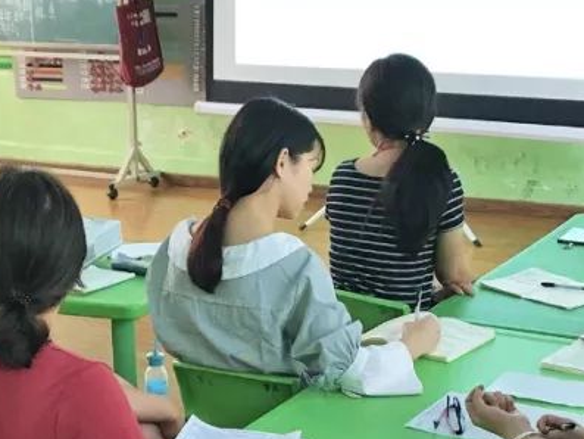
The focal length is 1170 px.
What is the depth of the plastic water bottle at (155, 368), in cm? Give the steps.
Edges: (155, 345), (155, 395)
Actual span ≈ 12.1 cm
Apparent span = 395 - 345 = 50 px
Depth = focal length × actual span / apparent span = 1170 × 12.1 / 50 = 283.1 cm
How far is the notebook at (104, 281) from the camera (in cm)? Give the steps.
Edges: (81, 272), (135, 279)
Actual span ≈ 14.5 cm
Apparent span = √((135 - 81)² + (279 - 272)²) = 54 px
Depth = focal length × actual span / apparent span = 1170 × 14.5 / 54 = 314.2 cm
